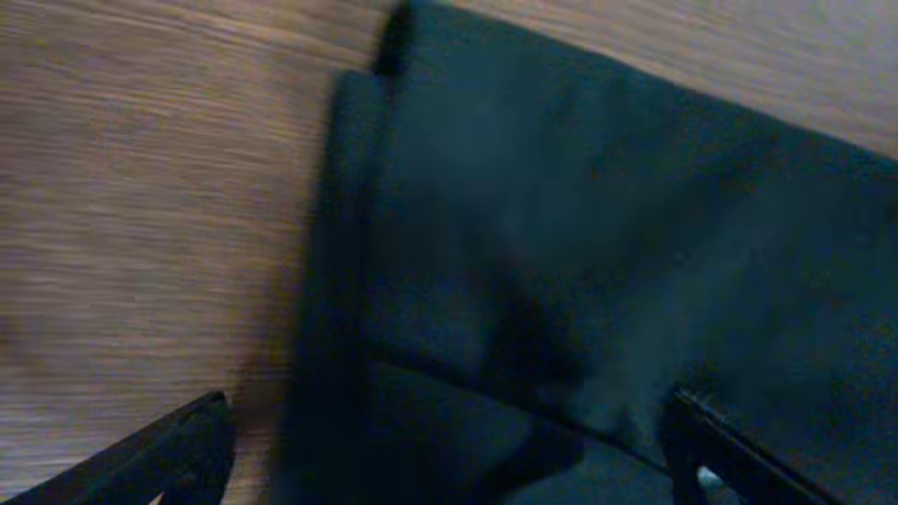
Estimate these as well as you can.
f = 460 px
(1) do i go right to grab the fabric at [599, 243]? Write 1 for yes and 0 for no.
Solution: 1
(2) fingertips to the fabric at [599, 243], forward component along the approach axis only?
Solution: 2.0 in
